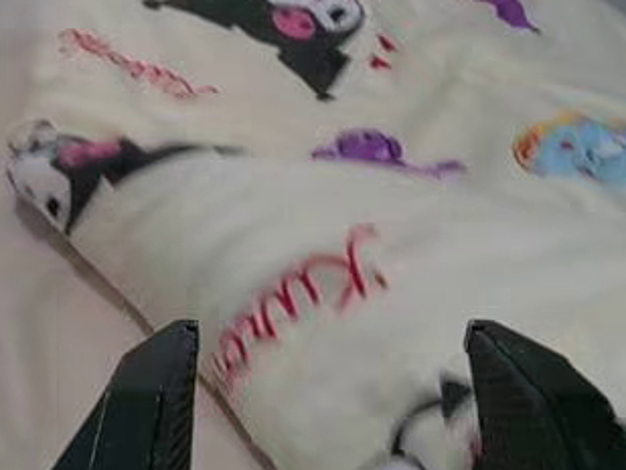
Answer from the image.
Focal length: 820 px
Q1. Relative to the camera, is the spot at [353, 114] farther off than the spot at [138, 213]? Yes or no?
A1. yes

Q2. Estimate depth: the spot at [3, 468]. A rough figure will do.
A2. approximately 16 inches

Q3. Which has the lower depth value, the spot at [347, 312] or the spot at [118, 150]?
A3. the spot at [347, 312]

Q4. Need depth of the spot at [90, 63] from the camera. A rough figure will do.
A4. approximately 28 inches

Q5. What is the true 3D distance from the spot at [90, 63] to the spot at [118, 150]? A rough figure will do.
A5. approximately 9 inches

